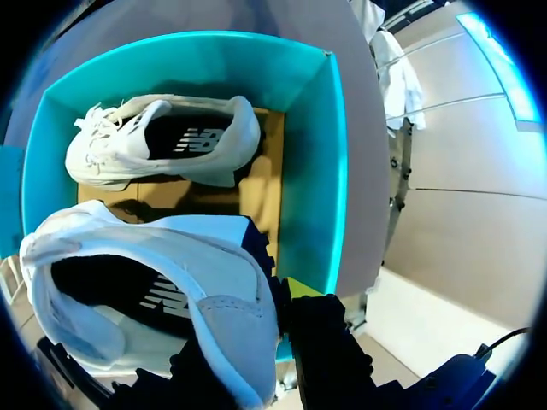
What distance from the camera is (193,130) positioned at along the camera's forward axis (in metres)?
0.181

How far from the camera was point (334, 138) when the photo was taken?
0.128 meters

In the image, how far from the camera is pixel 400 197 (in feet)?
4.184

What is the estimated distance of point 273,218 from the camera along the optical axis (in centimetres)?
25.6

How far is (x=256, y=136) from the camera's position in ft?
0.488

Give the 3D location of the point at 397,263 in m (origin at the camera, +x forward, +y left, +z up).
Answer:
(1.053, -0.925, -0.399)

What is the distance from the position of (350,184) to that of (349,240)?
3.95 inches

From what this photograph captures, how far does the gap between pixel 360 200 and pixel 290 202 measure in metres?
0.156

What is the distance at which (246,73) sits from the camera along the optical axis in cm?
15.1

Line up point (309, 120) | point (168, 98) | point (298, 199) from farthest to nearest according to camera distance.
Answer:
point (298, 199) → point (309, 120) → point (168, 98)

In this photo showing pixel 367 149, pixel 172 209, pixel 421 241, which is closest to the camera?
pixel 172 209

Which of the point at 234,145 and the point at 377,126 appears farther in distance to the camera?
the point at 377,126

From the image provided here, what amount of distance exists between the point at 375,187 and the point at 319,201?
0.733 ft

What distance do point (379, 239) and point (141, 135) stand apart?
15.93 inches

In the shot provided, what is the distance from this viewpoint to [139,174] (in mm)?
143

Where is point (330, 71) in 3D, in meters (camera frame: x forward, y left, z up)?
(0.120, -0.052, 0.122)

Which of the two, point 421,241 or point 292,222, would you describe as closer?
point 292,222

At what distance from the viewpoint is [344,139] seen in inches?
4.88

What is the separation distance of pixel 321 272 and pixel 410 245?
1309 millimetres

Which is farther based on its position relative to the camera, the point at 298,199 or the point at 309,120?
the point at 298,199

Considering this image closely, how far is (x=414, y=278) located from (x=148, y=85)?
142.7 centimetres

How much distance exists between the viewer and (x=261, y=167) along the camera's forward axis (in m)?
0.246

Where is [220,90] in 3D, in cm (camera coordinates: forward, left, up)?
(18.4, 6.5, 15.0)
